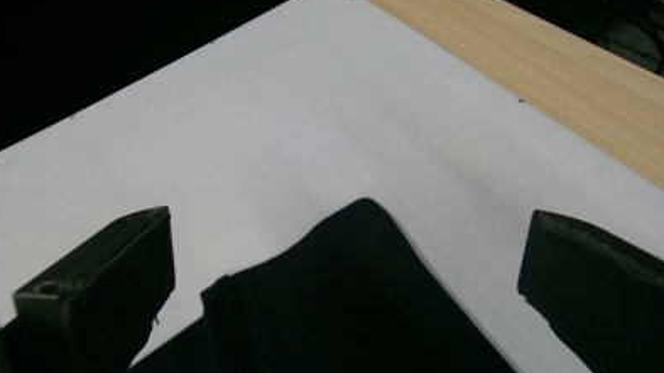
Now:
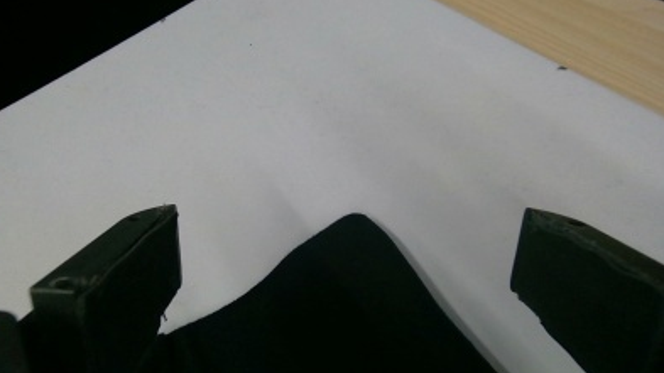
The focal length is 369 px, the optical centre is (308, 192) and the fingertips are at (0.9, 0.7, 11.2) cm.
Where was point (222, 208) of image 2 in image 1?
[261, 191]
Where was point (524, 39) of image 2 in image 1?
[500, 74]
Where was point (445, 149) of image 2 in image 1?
[434, 156]
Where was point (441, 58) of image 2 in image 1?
[434, 87]
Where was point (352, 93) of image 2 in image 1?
[365, 111]
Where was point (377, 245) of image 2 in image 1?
[385, 227]
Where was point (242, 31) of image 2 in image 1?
[278, 56]
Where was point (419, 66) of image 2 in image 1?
[417, 93]
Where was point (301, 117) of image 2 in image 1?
[325, 127]
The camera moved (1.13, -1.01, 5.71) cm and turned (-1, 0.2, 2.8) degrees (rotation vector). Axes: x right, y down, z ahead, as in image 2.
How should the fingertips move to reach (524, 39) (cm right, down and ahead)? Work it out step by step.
Match in image 1: (500, 74)
Lens distortion: small
Without the rotation = (500, 74) rotated by (1, -0.2, -2.8) degrees = (493, 58)
Shift in x = 493 − 524 = -31 px
Pixels from centre = 493 − 308 = 185 px
Depth = (focal length × move right − pixels from centre × move ahead) / shift = (369 × 1.13 − 185 × 5.71) / (-31) = (416.97 − 1056.35) / (-31) = -639.38 / (-31) = 20.6 cm
Right of the camera ≈ 12.2 cm
Down from the camera ≈ -8.7 cm
From the fingertips = (right, down, depth) − fingertips = (12.2, -8.7, 20.6) − (0.9, 0.7, 11.2) = (11.3, -9.4, 9.4) cm
Between the fingers? no
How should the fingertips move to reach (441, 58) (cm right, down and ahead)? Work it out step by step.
Match in image 1: (434, 87)
Lens distortion: small
Without the rotation = (434, 87) rotated by (1, -0.2, -2.8) degrees = (428, 74)
Shift in y = 74 − 58 = 16 px
Pixels from centre = 74 − 192 = -118 px
Depth = (focal length × move down − pixels from centre × move ahead) / shift = (369 × (-1.01) − (-118) × 5.71) / 16 = (-372.69 − (-673.78)) / 16 = 301.09 / 16 = 18.8 cm
Right of the camera = (x − centre x) × depth / focal length = (441 − 308) × 18.8 / 369 = 6.8 cm
Down from the camera = (y − centre y) × depth / focal length = (58 − 192) × 18.8 / 369 = -6.8 cm
From the fingertips = (right, down, depth) − fingertips = (6.8, -6.8, 18.8) − (0.9, 0.7, 11.2) = (5.9, -7.5, 7.6) cm
Between the fingers? no
